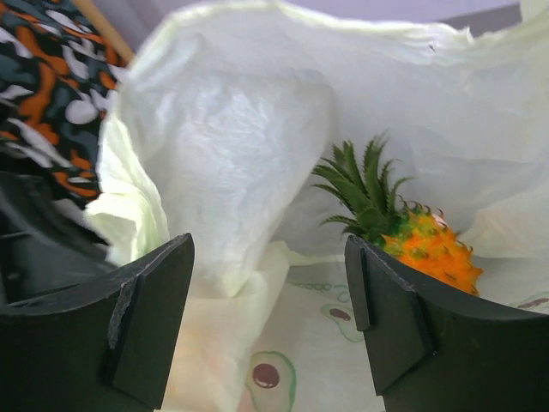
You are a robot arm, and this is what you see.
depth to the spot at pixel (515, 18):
47.0 cm
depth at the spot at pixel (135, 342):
9.2 cm
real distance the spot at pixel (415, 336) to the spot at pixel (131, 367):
7.4 cm
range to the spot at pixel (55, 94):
35.9 cm
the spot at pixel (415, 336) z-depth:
8.1 cm
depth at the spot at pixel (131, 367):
9.0 cm
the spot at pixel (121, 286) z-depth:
8.7 cm
